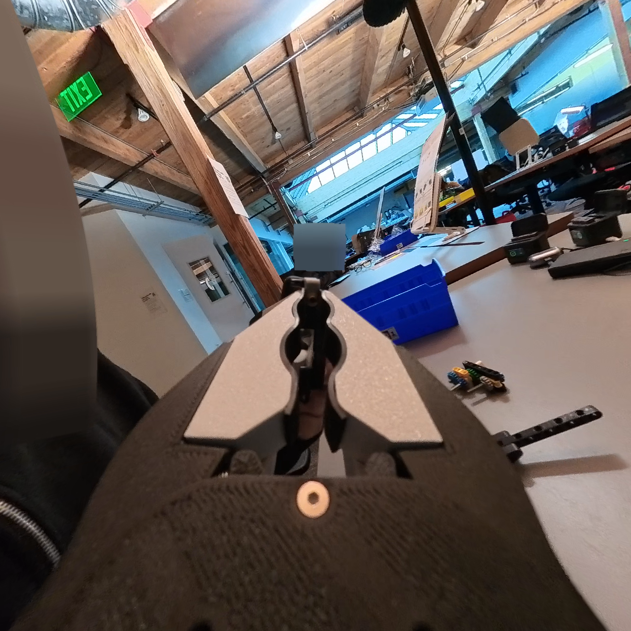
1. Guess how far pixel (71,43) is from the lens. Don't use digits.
one hundred seventy-four centimetres
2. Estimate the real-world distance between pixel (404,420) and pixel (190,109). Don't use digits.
four hundred forty-eight centimetres
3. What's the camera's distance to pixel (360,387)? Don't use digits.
eight centimetres
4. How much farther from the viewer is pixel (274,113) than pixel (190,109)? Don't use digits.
one hundred eighteen centimetres
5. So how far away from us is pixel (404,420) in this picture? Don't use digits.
seven centimetres
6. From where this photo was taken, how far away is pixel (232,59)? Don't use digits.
one hundred ninety-one centimetres
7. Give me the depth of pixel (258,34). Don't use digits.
one hundred eighty-eight centimetres
